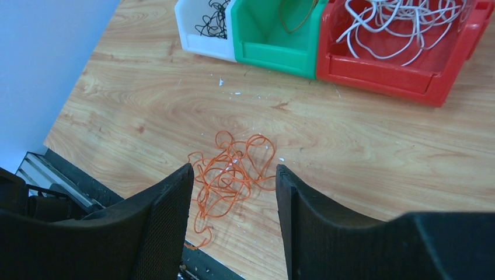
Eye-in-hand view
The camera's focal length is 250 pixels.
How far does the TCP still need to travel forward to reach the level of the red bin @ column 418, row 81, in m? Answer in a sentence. Measured along the approach axis, the fingertips are short of the red bin @ column 418, row 81 by 0.097 meters.
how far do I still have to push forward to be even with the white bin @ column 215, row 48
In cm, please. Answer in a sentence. The white bin @ column 215, row 48 lies ahead of the gripper tips, along the gripper axis, by 25.6 centimeters.
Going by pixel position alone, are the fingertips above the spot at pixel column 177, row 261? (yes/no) Yes.
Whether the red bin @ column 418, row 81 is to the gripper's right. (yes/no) Yes.
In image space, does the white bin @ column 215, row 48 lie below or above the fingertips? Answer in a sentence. The white bin @ column 215, row 48 appears above the fingertips in the photo.
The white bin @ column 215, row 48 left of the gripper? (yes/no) Yes.
